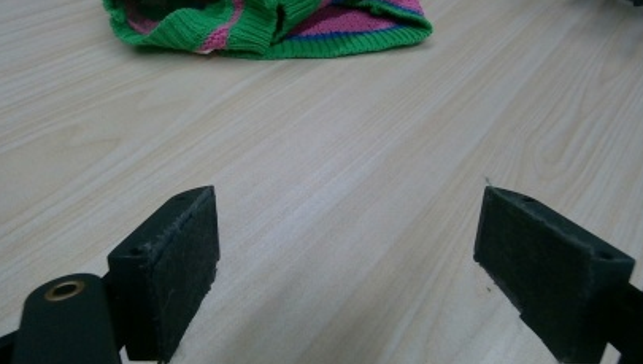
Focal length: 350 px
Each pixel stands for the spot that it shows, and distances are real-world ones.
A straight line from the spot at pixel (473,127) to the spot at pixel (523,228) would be 5.3 inches long.
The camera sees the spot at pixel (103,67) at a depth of 7.7 inches.
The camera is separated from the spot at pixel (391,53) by 9.3 inches.
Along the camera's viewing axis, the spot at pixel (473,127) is 7.9 inches out.
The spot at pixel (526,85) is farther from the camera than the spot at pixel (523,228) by 6.0 inches.
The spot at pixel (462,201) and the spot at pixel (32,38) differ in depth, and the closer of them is the spot at pixel (462,201).
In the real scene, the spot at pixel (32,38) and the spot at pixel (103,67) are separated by 2.1 inches, point to point.
